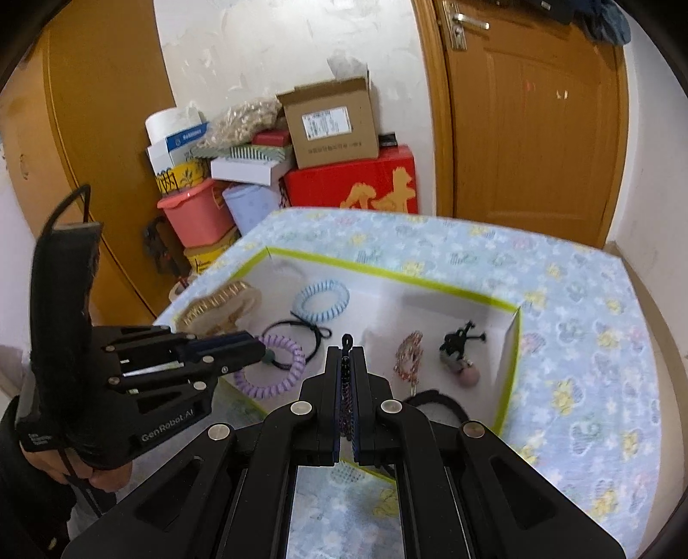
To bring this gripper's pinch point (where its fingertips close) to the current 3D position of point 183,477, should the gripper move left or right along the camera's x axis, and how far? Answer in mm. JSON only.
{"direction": "left", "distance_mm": 42}

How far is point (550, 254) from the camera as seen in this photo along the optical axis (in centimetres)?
25.1

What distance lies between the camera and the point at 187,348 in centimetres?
15.1

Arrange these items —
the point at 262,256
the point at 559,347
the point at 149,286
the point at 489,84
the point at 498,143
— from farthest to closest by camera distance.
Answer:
the point at 149,286 > the point at 498,143 > the point at 489,84 > the point at 262,256 > the point at 559,347

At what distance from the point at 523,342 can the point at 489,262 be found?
10.9cm

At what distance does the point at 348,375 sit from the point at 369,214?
31.7 cm

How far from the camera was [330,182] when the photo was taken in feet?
2.450

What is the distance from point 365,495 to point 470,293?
0.558 ft

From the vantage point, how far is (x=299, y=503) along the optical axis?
0.426 ft

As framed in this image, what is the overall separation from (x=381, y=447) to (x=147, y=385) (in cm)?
11.6

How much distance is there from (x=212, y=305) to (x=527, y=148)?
1.006 m

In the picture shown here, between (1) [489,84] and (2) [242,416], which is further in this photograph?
(1) [489,84]

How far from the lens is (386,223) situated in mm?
360

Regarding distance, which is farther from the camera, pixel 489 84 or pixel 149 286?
pixel 149 286

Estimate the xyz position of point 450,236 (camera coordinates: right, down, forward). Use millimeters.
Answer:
(138, -66, 312)

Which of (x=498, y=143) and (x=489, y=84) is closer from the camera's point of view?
(x=489, y=84)

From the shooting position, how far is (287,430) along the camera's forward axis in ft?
0.214

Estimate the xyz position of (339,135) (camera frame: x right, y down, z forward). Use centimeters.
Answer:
(-0.9, -43.3, 66.1)

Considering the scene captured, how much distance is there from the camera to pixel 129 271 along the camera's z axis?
0.645m

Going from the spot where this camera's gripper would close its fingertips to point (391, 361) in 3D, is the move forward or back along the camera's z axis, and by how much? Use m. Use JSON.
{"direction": "forward", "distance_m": 0.072}

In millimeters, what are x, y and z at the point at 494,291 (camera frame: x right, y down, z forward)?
(151, 3, 233)

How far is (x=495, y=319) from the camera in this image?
19.1 centimetres

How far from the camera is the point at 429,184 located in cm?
87.1

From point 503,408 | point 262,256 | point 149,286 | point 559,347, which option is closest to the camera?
point 503,408

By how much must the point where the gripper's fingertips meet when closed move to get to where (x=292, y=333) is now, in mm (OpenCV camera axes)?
(-48, 5, 114)

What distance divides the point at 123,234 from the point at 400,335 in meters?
0.863

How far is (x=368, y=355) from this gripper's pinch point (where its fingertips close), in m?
0.085
